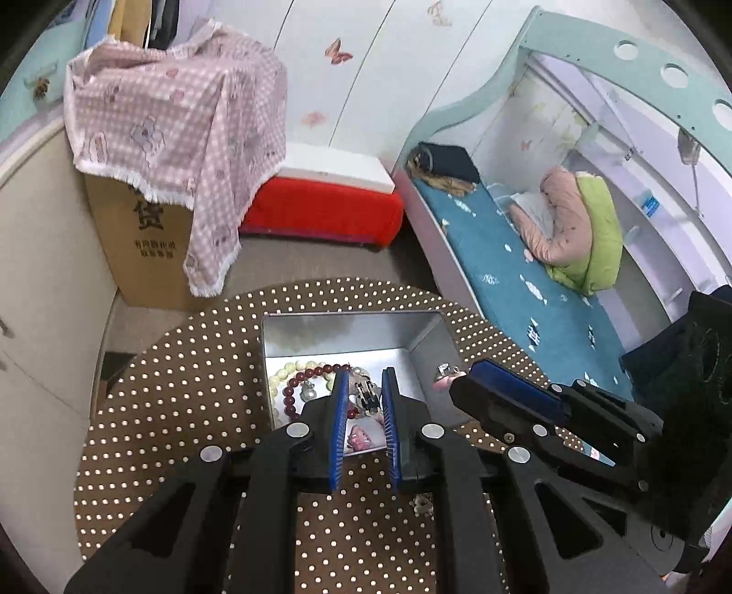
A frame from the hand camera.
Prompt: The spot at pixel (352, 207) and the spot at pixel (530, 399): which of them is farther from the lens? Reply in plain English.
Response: It's the spot at pixel (352, 207).

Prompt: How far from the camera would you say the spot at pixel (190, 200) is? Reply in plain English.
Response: 511 millimeters.

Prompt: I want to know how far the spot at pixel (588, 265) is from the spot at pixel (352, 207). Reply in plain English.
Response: About 1193 millimeters apart.

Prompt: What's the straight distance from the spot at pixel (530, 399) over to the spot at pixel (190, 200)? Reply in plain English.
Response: They're about 680 millimeters apart.

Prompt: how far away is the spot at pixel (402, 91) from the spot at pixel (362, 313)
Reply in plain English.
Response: Around 1360 millimeters.

